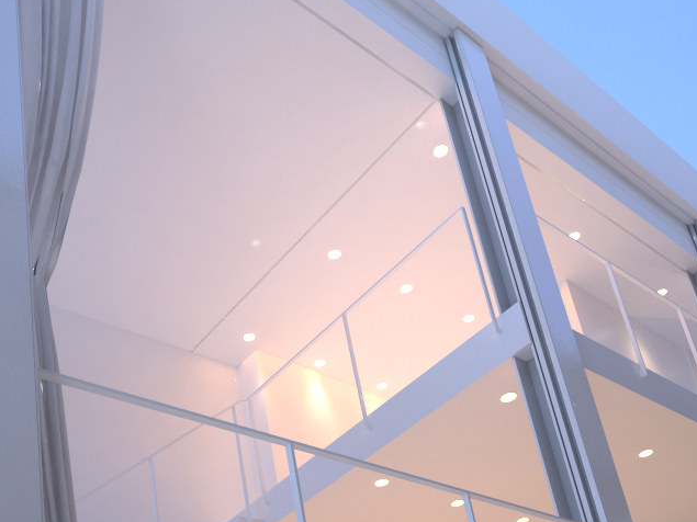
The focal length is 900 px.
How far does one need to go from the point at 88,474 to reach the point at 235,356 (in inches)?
46.9

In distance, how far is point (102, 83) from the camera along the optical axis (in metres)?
3.50

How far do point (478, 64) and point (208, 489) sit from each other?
2085 mm

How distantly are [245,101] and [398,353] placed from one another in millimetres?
1795

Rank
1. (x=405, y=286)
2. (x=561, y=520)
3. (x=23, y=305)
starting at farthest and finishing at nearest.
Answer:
(x=405, y=286) → (x=561, y=520) → (x=23, y=305)

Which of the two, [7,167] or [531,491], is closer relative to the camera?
[7,167]

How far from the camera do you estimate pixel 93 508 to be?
3668 millimetres

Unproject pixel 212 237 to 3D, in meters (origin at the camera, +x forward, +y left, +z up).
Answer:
(4.12, 0.58, 0.09)

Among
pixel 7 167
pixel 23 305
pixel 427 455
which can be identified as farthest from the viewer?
pixel 427 455

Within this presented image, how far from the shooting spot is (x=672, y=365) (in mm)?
5159

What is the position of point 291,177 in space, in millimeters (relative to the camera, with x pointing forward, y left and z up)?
(3956, 229, 310)

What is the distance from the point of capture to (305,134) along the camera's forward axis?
12.5 ft

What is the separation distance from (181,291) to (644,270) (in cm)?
231

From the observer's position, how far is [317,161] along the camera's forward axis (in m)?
3.92

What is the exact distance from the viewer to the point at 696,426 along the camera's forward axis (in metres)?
3.65

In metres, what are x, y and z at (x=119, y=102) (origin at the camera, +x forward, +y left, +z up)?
(3.57, 0.81, 0.52)

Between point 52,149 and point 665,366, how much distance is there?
3.89 m

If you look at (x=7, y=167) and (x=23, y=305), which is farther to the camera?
(x=7, y=167)

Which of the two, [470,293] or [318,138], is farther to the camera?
[470,293]

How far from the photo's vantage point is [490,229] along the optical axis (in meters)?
3.45

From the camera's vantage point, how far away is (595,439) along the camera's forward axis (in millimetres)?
2764

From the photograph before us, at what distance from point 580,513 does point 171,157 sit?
6.83 ft

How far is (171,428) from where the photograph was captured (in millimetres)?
4249
